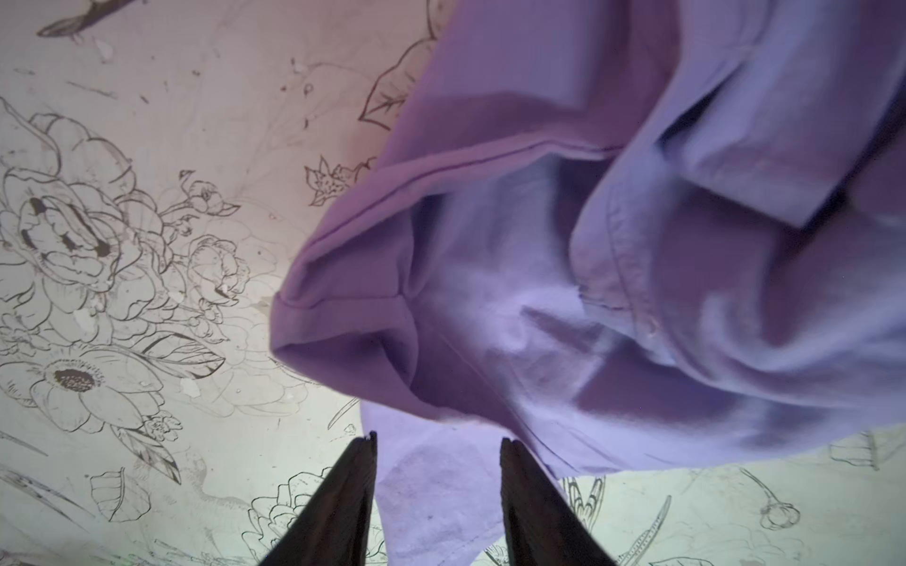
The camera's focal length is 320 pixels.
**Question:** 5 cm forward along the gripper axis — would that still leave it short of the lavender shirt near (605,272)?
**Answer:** no

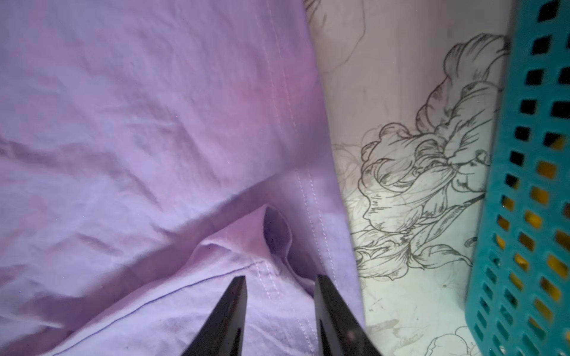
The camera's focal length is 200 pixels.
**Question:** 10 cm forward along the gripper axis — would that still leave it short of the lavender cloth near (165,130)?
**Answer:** no

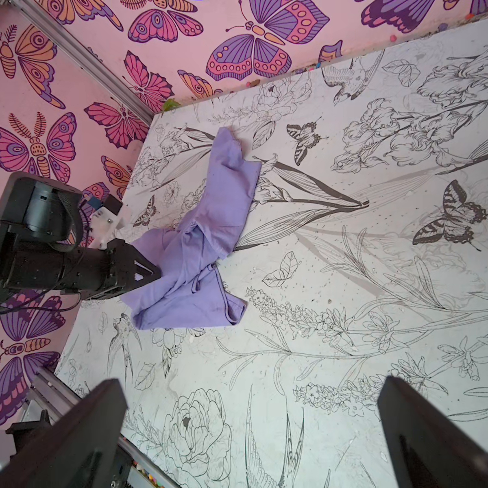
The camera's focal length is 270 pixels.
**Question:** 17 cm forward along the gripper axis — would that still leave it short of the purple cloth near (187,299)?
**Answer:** yes

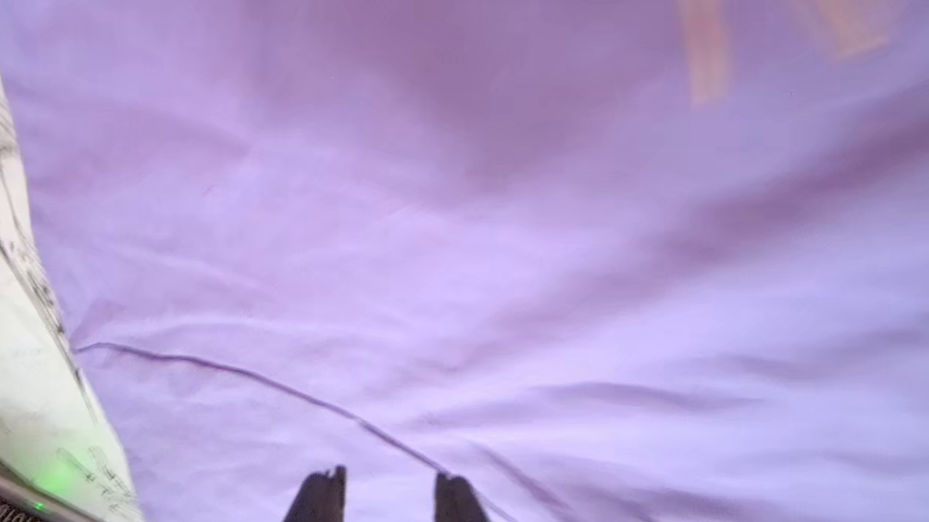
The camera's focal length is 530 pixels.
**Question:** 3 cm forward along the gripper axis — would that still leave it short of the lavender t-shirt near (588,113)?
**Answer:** yes

